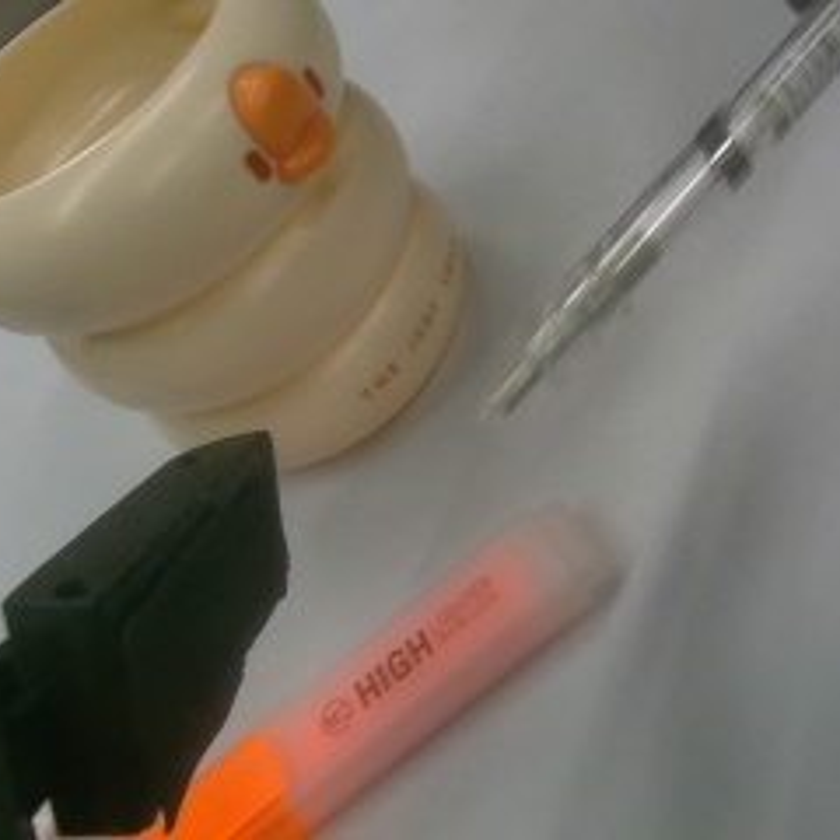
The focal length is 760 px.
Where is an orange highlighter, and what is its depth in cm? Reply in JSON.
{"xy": [537, 575], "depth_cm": 15.4}
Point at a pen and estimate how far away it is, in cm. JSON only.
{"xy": [820, 47], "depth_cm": 12.1}
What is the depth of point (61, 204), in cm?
13.3
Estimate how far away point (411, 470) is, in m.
0.20
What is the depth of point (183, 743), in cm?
7.2
